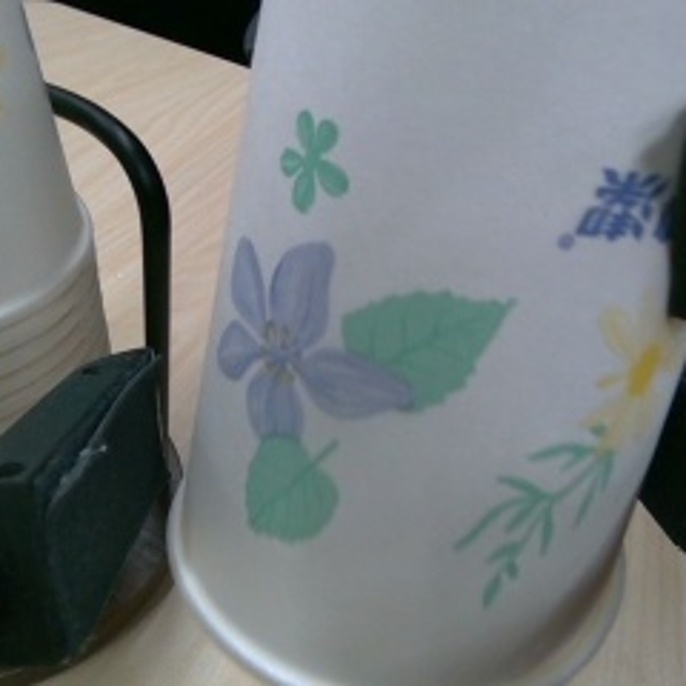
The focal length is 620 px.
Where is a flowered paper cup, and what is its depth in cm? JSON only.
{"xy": [450, 347], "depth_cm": 5.3}
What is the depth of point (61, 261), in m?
0.123
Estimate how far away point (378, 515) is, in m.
0.060
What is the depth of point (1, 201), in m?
0.105
